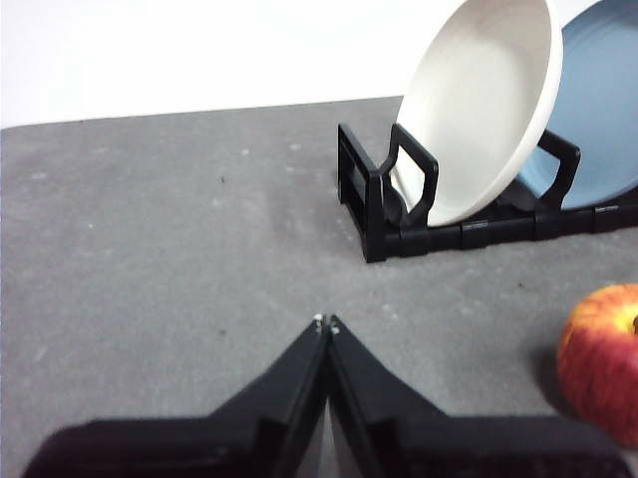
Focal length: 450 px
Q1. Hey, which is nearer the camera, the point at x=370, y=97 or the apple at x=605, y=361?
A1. apple at x=605, y=361

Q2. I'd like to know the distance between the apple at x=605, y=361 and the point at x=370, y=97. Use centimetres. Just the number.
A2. 65.3

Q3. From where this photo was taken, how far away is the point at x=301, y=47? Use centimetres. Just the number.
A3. 72.2

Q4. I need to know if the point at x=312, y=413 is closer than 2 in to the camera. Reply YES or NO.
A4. NO

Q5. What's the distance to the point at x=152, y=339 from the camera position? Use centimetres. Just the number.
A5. 29.7

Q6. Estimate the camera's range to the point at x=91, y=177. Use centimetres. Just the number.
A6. 51.9

